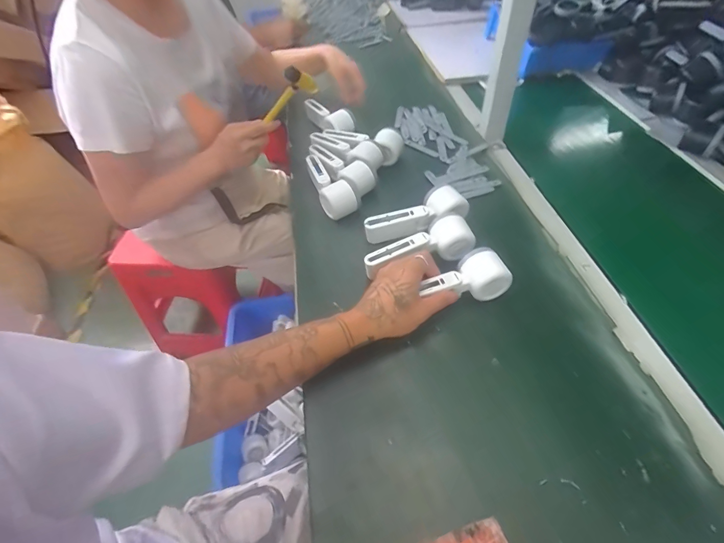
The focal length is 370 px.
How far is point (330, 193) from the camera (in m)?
0.647
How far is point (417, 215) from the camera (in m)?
0.572
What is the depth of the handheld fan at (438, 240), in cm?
55.7
